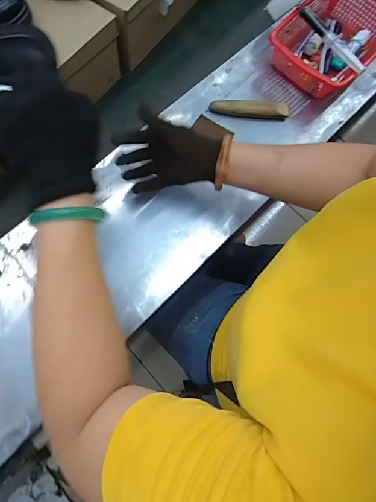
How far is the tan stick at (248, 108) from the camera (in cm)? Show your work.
Opposite edges: (208, 106), (289, 111)
Physical size ~ 13.7 cm
Size in pixels = sqrt((289 - 208)**2 + (111 - 106)**2) = 81 px
Focal length ~ 350 px
Depth = focal length * physical size / size in pixels = 350 * 13.7 / 81 = 59.2 cm
